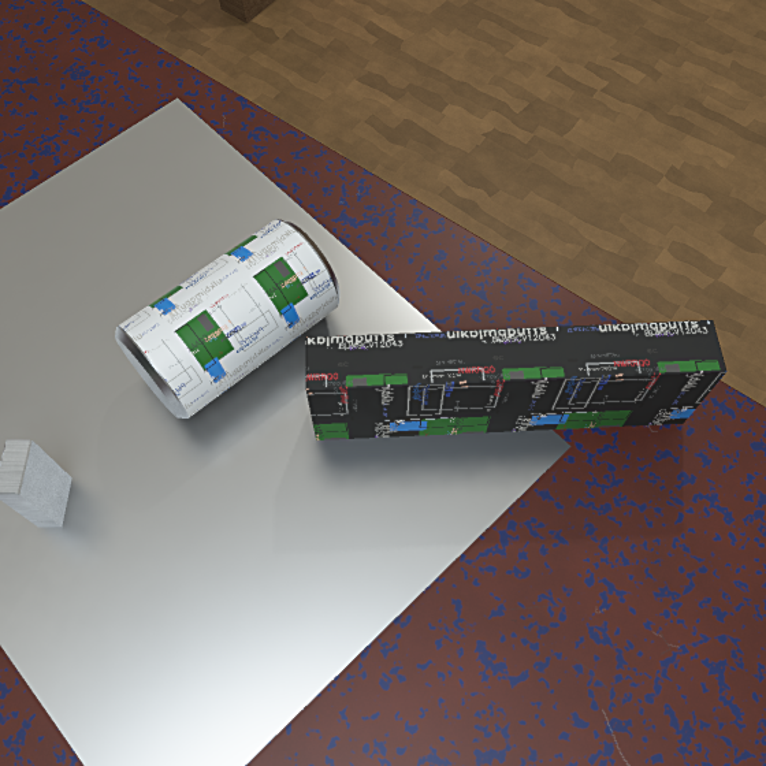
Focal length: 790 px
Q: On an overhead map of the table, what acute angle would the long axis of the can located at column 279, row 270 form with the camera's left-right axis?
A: 42°
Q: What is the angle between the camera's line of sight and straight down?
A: 26°
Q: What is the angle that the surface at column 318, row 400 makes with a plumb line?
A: 0°
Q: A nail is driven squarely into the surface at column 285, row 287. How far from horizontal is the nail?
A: 52°
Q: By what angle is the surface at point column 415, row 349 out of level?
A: 0°
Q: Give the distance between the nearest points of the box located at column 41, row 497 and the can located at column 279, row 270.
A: 67 mm
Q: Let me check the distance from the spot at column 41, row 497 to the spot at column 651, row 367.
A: 332 mm
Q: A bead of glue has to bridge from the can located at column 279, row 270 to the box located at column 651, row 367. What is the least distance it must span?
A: 26 mm
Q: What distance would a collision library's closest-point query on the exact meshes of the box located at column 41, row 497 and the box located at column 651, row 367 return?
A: 144 mm
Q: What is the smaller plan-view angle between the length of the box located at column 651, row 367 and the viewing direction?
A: 88°
